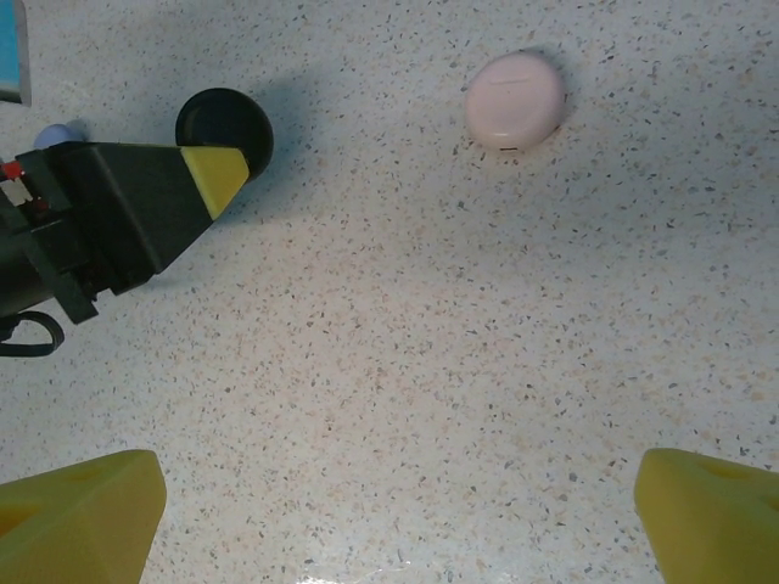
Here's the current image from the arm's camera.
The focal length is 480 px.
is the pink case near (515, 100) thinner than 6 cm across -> Yes
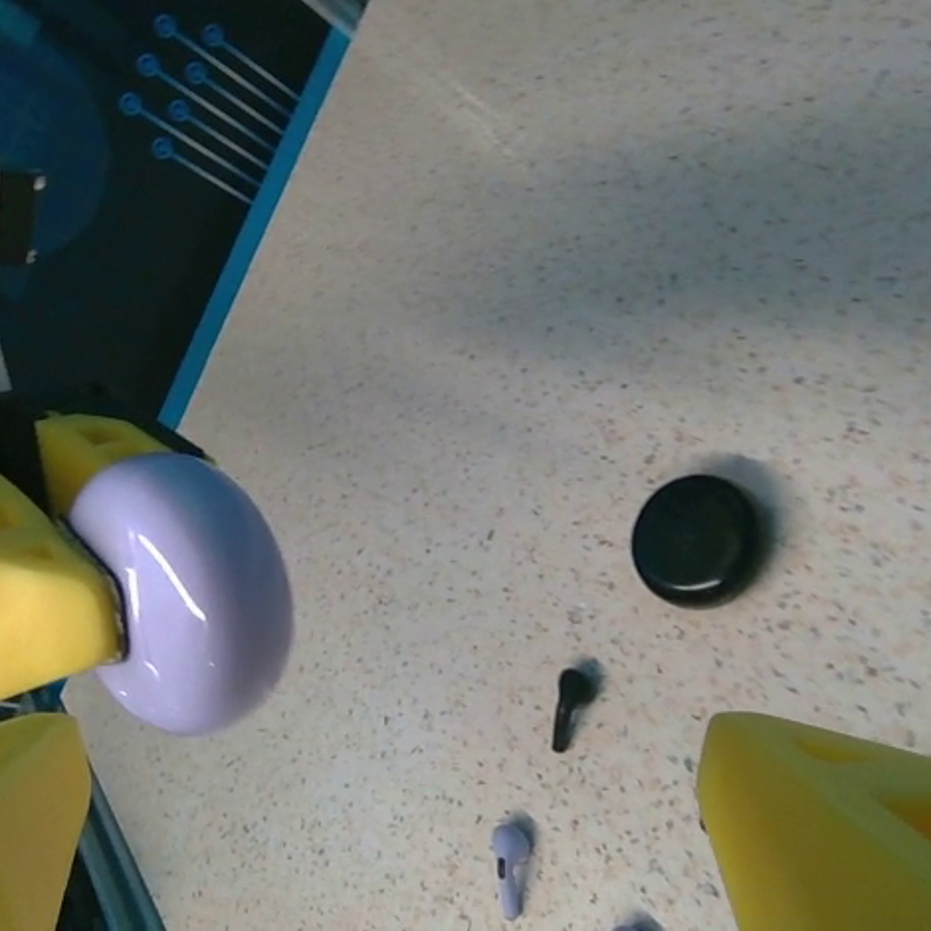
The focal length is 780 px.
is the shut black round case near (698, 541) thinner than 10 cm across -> Yes
